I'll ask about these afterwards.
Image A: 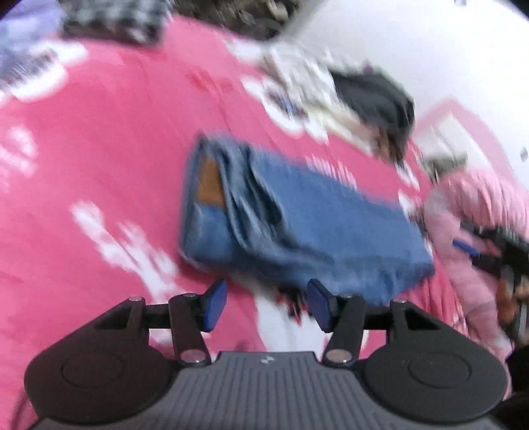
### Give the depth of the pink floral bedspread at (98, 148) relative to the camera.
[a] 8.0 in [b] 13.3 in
[a]

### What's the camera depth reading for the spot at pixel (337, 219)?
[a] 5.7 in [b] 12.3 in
[b]

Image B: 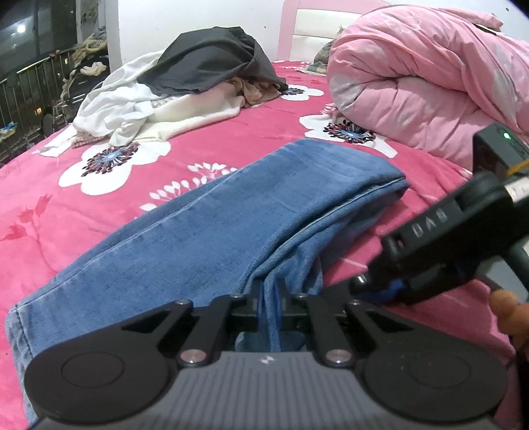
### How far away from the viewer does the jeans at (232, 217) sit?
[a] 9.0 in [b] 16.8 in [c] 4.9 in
[a]

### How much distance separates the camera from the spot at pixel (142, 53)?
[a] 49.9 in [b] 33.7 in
[a]

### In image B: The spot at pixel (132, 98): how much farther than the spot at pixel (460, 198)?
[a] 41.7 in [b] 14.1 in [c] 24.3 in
[b]

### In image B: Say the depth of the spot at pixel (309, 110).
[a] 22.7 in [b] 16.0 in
[a]

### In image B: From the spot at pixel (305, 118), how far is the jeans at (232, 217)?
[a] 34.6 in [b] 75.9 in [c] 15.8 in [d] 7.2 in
[c]

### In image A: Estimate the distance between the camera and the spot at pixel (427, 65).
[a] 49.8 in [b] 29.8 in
[a]

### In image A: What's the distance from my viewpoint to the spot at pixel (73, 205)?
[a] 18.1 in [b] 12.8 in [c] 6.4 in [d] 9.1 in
[c]

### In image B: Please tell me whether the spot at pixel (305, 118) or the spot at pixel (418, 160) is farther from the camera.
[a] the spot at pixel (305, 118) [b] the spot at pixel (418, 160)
[a]

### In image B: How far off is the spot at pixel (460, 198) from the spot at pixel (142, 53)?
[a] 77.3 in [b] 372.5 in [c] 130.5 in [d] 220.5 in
[a]

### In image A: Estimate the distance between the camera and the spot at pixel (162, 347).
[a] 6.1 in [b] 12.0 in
[a]

